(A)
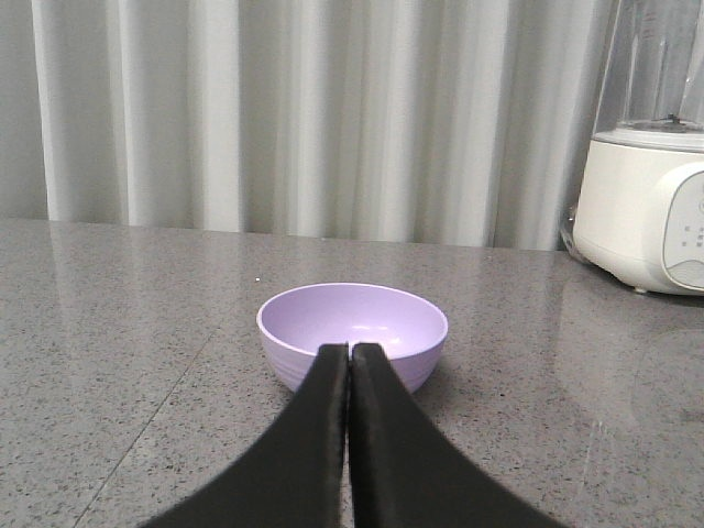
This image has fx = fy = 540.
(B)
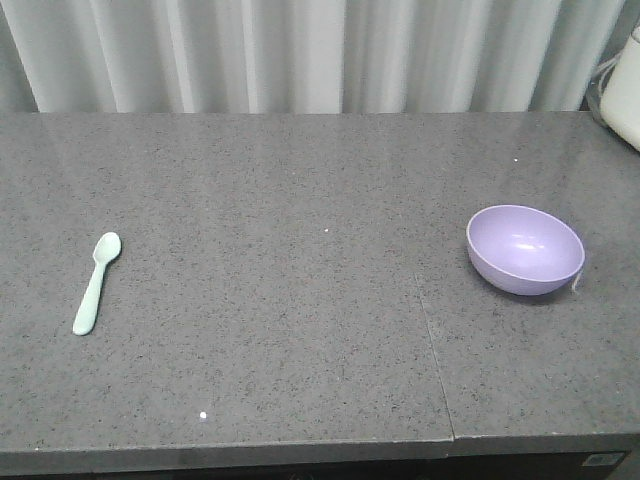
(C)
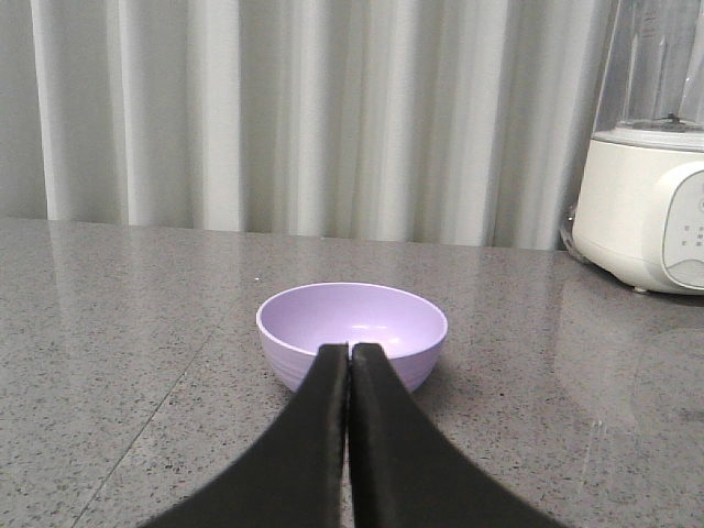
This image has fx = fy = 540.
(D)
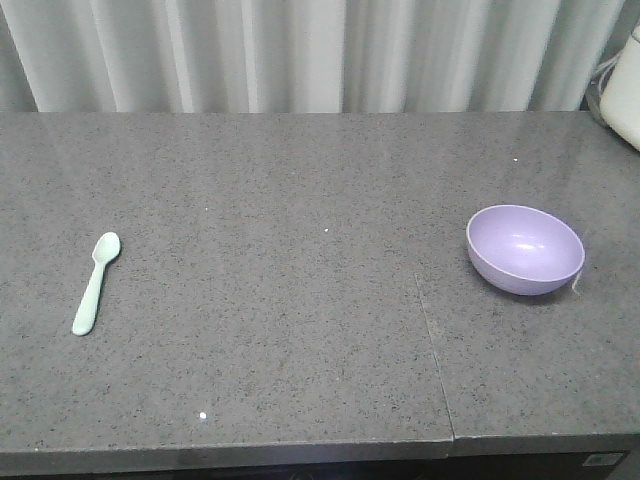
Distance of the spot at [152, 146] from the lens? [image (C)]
80.2 centimeters.
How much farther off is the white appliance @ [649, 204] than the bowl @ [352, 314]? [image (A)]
14.6 centimeters.
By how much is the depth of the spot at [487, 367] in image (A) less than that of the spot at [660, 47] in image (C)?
22.0 centimeters.
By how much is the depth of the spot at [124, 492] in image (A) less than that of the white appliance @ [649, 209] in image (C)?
29.3 centimeters.
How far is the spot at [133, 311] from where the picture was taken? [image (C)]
51.1 centimeters.
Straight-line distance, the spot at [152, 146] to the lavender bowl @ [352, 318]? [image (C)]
51.1 centimeters.
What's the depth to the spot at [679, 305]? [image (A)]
59.6 centimeters.
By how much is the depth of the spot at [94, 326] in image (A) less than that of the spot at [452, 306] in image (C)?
8.2 centimeters.
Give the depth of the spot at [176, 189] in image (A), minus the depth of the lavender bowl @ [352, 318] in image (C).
40.2 centimeters.
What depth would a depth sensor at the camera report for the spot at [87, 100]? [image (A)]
80.9 centimeters.
